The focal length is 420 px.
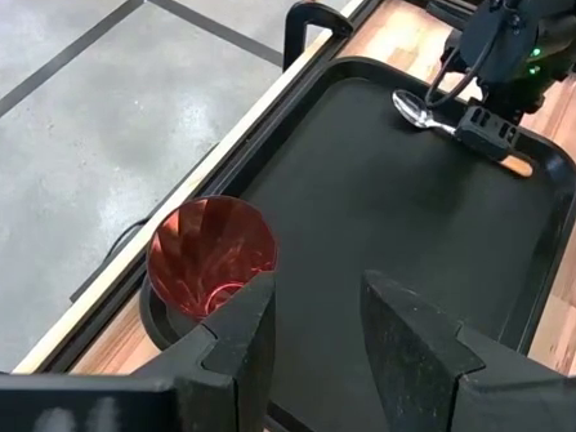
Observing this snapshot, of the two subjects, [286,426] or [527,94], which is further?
[527,94]

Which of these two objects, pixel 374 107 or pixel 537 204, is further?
pixel 374 107

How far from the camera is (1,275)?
4.356 feet

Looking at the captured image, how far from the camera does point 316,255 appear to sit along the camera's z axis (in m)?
0.46

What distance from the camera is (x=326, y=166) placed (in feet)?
1.67

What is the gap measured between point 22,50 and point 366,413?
211.3cm

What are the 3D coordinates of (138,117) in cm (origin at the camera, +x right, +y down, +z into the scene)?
(-59.6, -39.0, 165.5)

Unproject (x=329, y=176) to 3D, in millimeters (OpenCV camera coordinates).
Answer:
(49, -48, 504)

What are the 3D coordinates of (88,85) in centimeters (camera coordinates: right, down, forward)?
(-83.6, -54.5, 173.4)

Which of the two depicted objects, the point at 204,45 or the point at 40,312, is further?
the point at 204,45

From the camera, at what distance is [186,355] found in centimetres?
6.3

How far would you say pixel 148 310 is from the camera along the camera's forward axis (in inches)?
15.67

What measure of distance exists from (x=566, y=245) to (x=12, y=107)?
75.91 inches

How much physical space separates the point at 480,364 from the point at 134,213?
1.50m

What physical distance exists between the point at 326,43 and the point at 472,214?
31.2 centimetres

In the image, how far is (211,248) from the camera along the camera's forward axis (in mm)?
340

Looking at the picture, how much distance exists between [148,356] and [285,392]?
13.5 cm

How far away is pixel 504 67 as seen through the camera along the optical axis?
14.26 inches

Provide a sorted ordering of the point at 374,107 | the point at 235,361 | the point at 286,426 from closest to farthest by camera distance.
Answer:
the point at 235,361 → the point at 286,426 → the point at 374,107

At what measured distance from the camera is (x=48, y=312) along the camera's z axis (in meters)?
1.27

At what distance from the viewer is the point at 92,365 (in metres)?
0.39

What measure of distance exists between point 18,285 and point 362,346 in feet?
4.27

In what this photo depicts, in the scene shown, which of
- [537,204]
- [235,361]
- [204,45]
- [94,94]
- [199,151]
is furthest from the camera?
[204,45]
